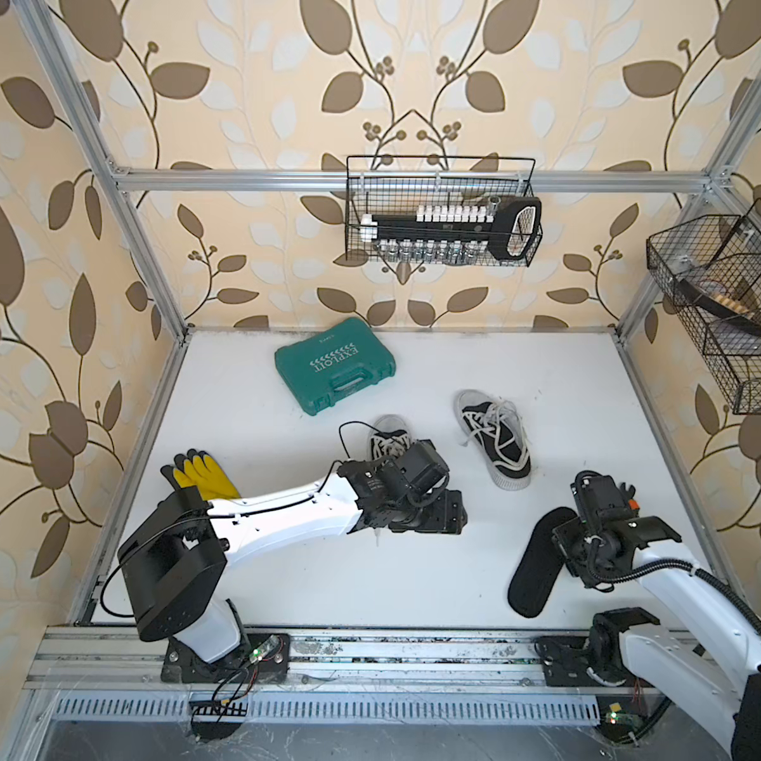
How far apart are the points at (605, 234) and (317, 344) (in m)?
0.709
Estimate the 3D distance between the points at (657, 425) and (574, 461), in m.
0.273
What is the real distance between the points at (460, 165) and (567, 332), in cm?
56.6
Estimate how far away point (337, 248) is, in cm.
86.2
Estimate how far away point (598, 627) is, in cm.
67.5
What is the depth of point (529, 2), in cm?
73.0
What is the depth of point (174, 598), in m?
0.423
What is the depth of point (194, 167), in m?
0.932
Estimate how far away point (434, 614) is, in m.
0.796
